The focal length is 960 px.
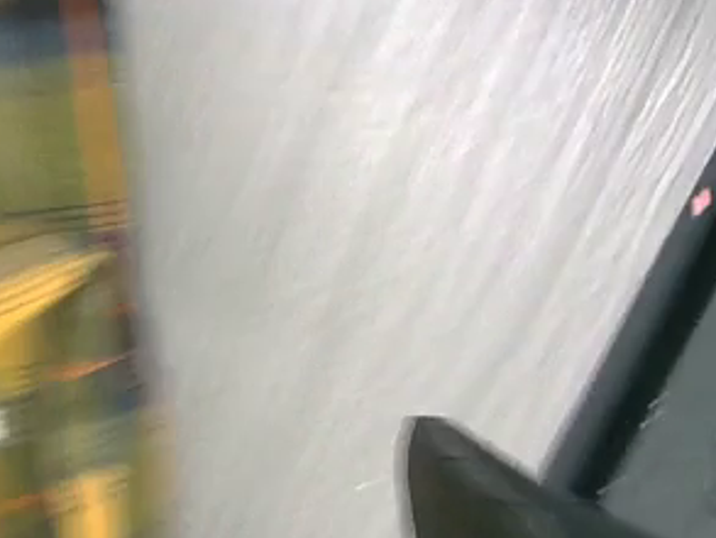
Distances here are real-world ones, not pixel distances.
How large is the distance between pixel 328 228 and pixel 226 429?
0.262 feet

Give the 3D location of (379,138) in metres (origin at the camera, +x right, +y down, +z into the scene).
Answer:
(0.006, -0.042, 0.318)

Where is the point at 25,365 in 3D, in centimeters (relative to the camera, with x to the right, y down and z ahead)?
(-10.0, 2.9, 27.9)

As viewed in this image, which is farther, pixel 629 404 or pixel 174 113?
pixel 629 404

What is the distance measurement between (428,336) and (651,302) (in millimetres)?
80

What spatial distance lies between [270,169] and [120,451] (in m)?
0.102

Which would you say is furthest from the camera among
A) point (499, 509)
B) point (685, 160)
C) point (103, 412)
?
point (685, 160)

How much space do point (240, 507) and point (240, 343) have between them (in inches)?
2.51

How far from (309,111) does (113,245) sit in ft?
0.260

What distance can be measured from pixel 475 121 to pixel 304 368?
10.0cm

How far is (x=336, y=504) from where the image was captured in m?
0.352

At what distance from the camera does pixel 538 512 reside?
102mm

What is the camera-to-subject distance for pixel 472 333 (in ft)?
1.127

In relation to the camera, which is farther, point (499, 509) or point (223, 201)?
point (223, 201)

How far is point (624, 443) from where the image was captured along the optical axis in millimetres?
368

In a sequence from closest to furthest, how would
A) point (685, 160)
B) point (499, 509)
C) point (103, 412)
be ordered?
point (499, 509)
point (103, 412)
point (685, 160)

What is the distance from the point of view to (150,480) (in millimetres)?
308

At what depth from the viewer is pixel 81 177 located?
267mm

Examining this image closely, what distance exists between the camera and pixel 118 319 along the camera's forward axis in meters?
0.281

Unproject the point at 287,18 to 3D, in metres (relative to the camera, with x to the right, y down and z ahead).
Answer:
(-0.023, -0.078, 0.302)

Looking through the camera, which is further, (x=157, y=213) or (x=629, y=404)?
(x=629, y=404)

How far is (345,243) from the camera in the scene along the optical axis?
325 millimetres

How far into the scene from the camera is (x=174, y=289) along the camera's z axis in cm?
31.8
